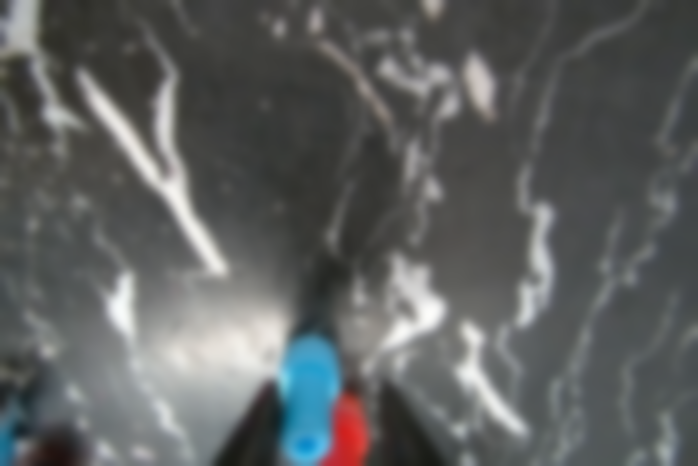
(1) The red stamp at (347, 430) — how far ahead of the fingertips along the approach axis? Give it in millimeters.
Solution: 6 mm
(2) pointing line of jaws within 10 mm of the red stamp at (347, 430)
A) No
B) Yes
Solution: A) No
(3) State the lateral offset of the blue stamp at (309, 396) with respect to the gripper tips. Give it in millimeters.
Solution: Left by 8 mm
